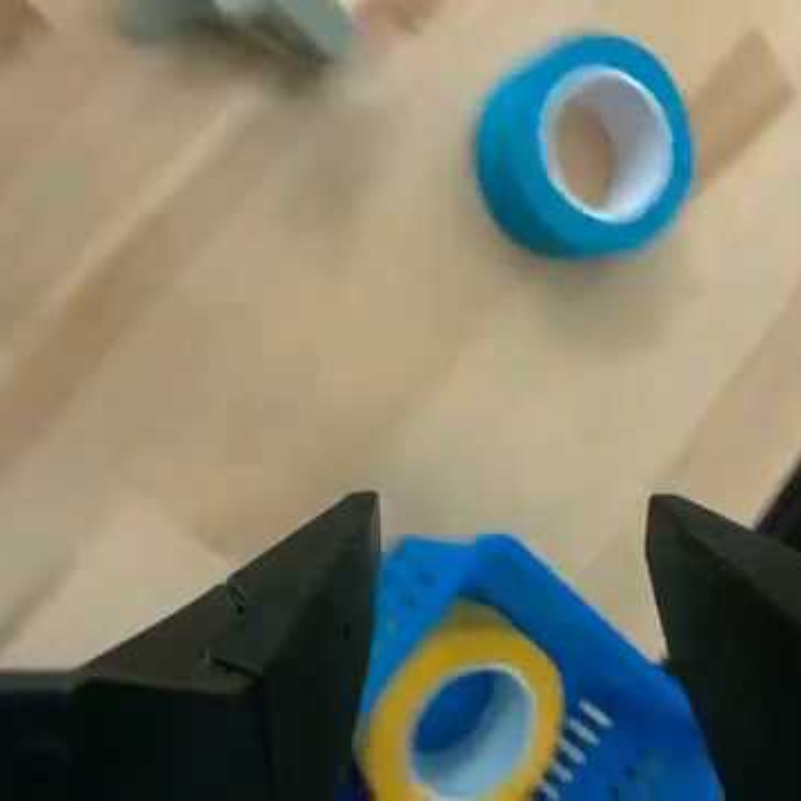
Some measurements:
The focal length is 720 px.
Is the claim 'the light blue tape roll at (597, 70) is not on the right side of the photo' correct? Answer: No
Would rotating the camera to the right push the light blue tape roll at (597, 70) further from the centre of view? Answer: No
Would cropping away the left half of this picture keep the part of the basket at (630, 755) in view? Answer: Yes
